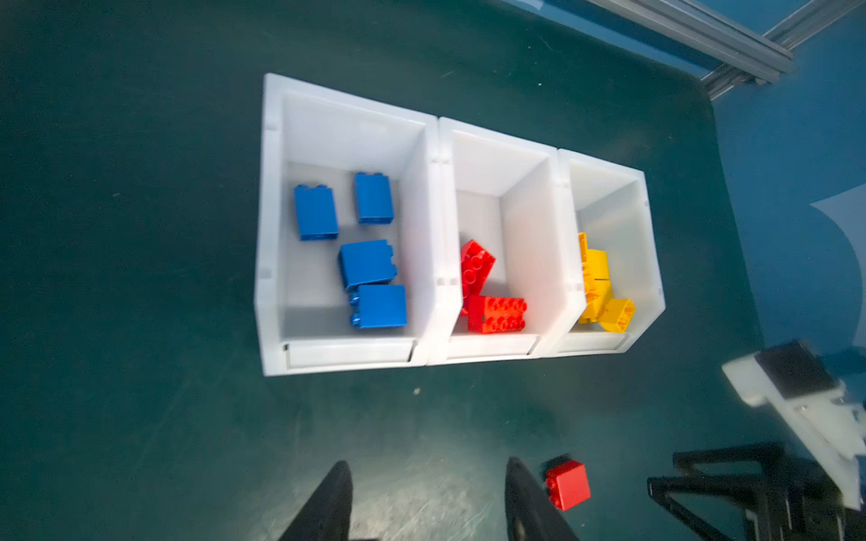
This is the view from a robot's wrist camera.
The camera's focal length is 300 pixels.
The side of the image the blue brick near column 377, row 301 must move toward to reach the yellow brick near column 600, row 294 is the right.
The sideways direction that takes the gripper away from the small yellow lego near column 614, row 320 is left.
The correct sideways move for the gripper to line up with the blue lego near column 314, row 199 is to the left.
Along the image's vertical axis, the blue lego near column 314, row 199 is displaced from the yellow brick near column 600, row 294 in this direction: up.
